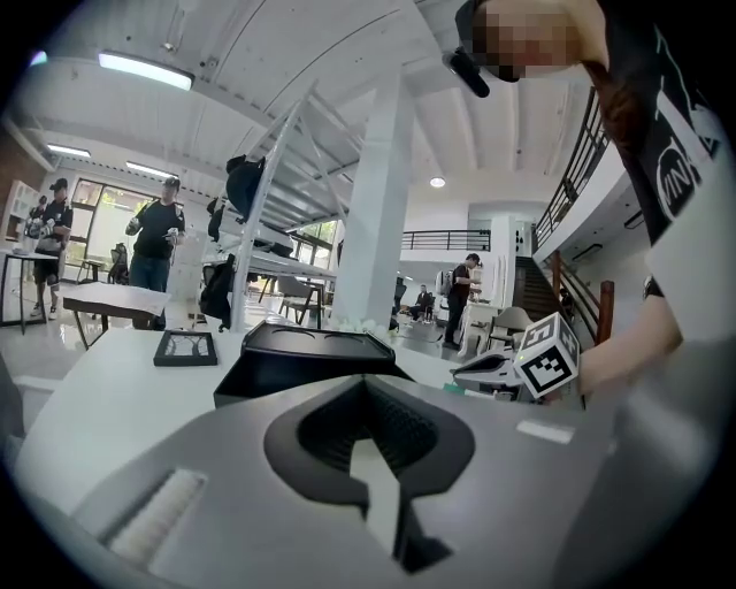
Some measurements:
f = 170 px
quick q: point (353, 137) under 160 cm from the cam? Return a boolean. true
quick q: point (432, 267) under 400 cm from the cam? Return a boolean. false
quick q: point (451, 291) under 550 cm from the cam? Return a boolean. true
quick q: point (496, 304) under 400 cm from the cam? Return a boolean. true
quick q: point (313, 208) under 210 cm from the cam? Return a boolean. true
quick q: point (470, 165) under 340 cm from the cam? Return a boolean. false
